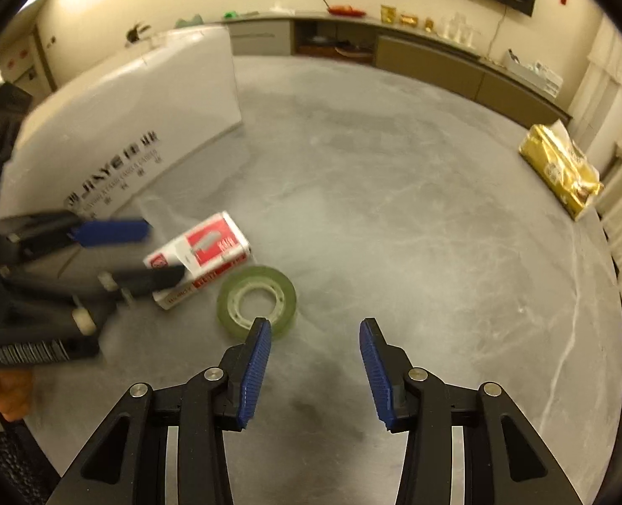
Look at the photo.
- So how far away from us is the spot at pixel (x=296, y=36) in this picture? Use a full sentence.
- The distance between the lens and the spot at pixel (x=296, y=36) is 112.0 cm.
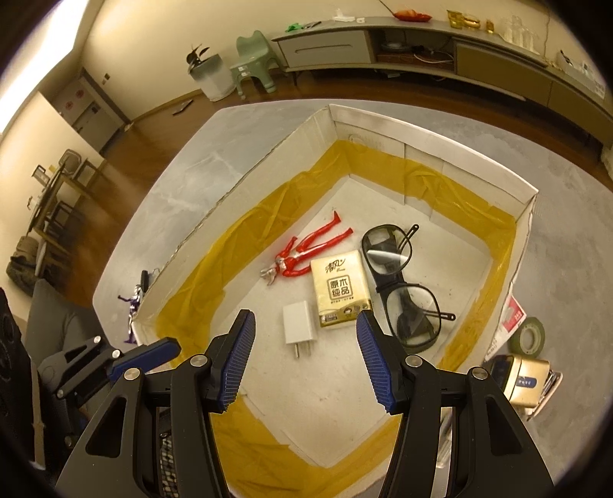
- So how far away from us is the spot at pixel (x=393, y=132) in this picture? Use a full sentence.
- The distance between the lens and the spot at pixel (x=393, y=132) is 18.7 cm.
